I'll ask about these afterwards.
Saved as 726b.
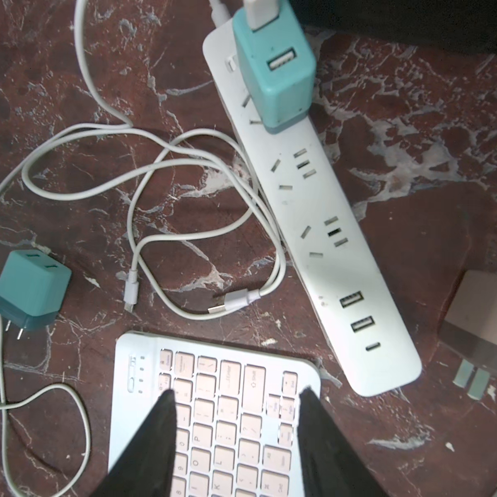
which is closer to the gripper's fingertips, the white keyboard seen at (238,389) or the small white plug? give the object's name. The white keyboard.
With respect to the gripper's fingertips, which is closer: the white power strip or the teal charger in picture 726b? The white power strip.
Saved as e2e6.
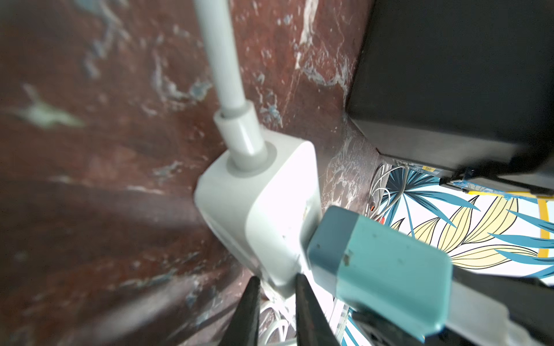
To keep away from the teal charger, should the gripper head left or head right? Left.
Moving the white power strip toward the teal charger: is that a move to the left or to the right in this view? Right.
